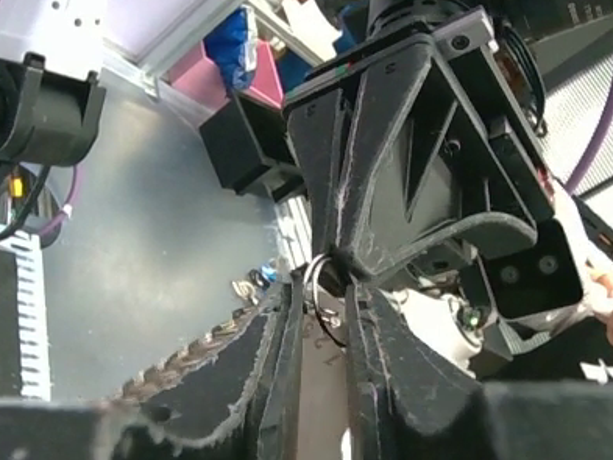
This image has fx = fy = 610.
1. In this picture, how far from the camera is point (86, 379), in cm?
49.7 centimetres
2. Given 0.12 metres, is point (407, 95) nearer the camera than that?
no
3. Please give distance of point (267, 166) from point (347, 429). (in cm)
34.4 centimetres
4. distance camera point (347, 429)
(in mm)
751 millimetres
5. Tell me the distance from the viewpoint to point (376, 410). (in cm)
7.2 centimetres
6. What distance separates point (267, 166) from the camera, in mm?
793 millimetres
